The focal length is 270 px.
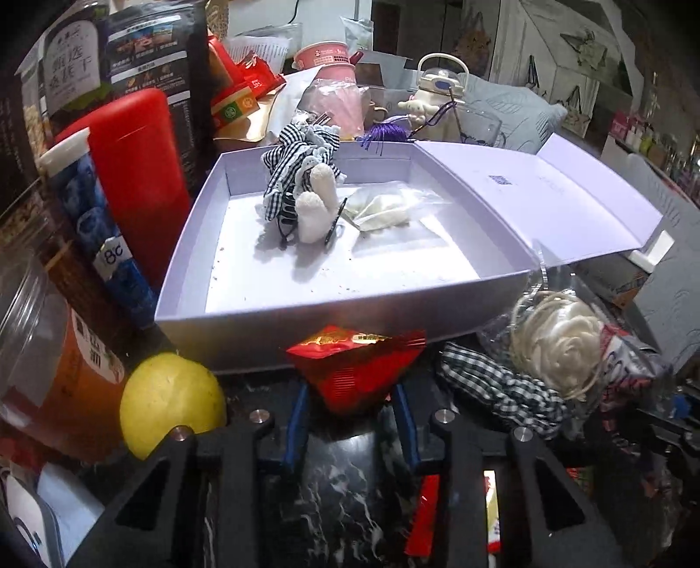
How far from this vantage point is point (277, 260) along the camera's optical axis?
20.7cm

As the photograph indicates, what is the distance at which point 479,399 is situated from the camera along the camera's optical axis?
0.130m

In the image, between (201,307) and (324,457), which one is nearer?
(324,457)

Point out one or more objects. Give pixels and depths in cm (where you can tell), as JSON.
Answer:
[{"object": "blue tube", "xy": [97, 226]}, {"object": "checked scrunchie", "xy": [494, 384], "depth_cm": 12.7}, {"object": "checked plush toy", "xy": [306, 183], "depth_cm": 18.0}, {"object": "red foil packet", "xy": [355, 366], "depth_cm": 9.9}, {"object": "red canister", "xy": [140, 175], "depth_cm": 12.4}, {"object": "orange jar", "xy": [49, 371]}]

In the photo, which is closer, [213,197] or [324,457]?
[324,457]

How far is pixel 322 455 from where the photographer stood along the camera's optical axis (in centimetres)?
12.1

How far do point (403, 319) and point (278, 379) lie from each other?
0.259 ft

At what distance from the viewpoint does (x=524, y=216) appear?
0.564ft

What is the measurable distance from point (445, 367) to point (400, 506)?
82mm

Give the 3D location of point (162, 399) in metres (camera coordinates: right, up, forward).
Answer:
(-0.075, -0.042, 0.084)

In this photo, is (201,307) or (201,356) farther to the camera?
(201,307)

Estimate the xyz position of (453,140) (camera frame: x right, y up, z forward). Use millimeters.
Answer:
(150, 222, 317)

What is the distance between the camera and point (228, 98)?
0.210 metres

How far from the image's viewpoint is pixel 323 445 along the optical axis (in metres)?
0.124

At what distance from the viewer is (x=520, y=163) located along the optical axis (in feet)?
0.841

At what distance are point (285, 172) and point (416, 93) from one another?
1.235 ft

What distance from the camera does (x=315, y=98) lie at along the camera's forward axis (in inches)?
10.08

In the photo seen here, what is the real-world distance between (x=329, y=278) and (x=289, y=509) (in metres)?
0.155
